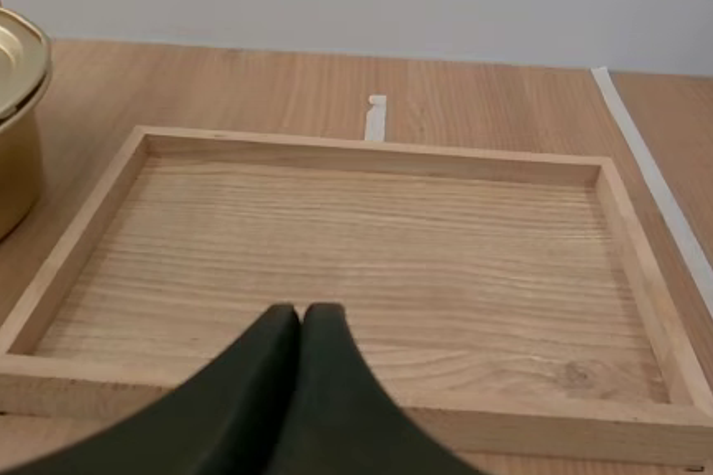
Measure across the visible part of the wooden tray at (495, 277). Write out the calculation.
True size ≈ 25.8 cm
Opposite edges: (42, 270), (677, 313)
Apparent size = √((677 − 42)² + (313 − 270)²) = 636 px
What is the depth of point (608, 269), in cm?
29.6
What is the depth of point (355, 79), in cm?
45.0
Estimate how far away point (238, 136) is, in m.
0.345
